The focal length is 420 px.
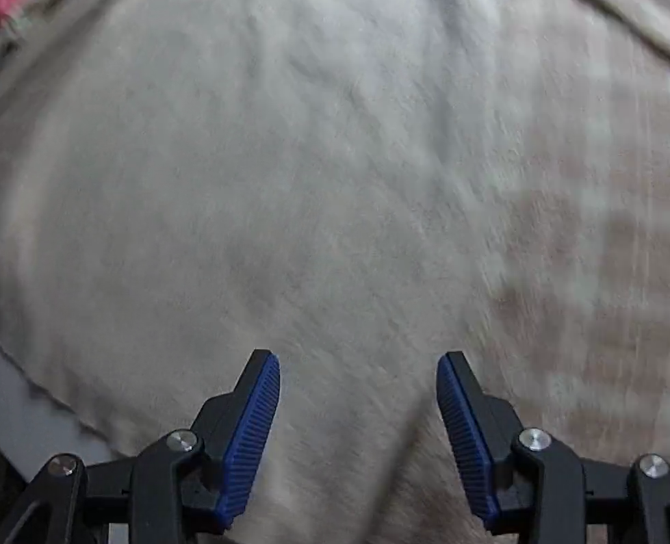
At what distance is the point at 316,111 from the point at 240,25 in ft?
0.277

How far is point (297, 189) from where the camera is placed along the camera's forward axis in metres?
0.160

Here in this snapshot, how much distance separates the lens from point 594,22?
0.146m

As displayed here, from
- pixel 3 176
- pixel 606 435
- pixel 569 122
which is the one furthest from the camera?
pixel 3 176

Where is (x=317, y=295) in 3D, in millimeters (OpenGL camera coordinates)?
(-6, -8, -146)

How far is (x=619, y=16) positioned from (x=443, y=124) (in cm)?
11.6

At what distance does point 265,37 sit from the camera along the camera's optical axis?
0.622 feet

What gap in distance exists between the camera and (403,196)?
14.8cm

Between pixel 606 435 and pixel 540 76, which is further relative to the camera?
pixel 540 76

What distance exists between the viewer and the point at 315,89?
172 mm

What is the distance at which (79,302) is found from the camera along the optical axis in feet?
0.574

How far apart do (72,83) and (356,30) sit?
205mm

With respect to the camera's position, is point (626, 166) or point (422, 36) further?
point (422, 36)

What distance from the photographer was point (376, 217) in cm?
14.9

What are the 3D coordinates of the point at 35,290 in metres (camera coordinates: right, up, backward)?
(-0.161, -0.012, -0.184)

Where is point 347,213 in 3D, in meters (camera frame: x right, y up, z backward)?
(0.004, 0.021, -0.152)

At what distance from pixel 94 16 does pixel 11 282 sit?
23.5cm

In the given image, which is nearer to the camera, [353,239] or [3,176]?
[353,239]

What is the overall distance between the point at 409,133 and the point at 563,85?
71mm

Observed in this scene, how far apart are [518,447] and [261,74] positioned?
0.603ft

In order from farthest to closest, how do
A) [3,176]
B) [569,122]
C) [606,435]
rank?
[3,176] → [569,122] → [606,435]

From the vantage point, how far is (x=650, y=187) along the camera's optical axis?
120 mm

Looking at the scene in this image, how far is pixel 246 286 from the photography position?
0.155m
